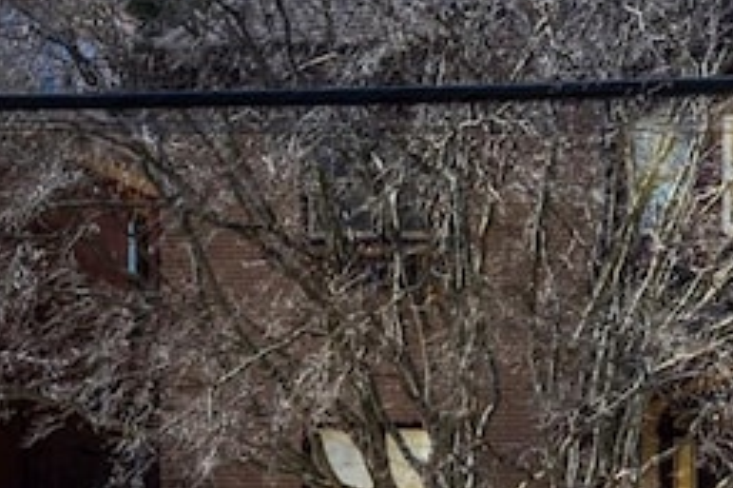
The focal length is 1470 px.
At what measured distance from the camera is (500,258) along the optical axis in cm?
1120

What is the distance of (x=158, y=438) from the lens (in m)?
10.6

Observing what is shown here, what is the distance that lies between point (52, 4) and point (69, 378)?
3.27m

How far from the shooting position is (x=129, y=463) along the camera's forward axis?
1269 centimetres

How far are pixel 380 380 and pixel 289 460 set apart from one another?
3444mm

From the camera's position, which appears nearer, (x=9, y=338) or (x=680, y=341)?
(x=680, y=341)

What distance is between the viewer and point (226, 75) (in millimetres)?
10832

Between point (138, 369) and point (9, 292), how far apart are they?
104 cm

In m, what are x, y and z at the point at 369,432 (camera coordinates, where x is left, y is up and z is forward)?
(-0.02, -1.36, 10.61)

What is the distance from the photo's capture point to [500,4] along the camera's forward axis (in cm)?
1020

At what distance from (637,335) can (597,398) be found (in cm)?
58

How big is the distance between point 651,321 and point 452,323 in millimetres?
1525

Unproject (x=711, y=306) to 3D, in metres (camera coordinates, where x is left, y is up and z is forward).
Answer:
(-2.40, -0.43, 10.01)

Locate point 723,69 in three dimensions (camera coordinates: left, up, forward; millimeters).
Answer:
(-2516, 1241, 10239)

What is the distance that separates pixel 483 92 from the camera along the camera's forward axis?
23.3ft

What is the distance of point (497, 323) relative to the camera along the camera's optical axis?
10.9 metres

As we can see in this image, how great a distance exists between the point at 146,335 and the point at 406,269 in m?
2.00

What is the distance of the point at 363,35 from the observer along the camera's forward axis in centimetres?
1048

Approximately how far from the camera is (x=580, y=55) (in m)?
9.81
